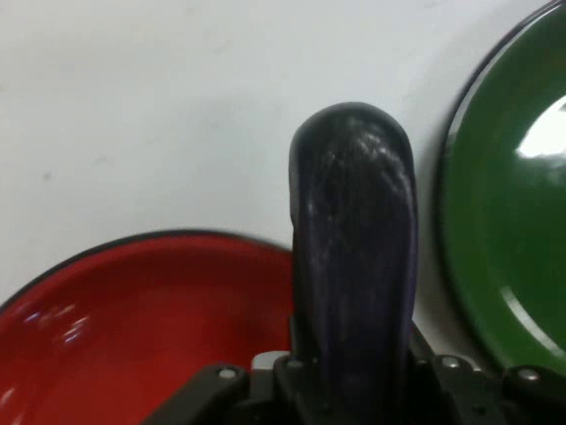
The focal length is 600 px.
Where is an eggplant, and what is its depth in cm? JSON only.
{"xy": [354, 258], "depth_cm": 15.1}
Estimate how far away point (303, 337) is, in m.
0.155
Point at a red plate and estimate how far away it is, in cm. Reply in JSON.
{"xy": [110, 337], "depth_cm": 29.2}
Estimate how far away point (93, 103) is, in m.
0.324
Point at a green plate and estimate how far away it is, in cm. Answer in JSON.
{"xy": [508, 217], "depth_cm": 27.9}
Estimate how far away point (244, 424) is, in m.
0.132
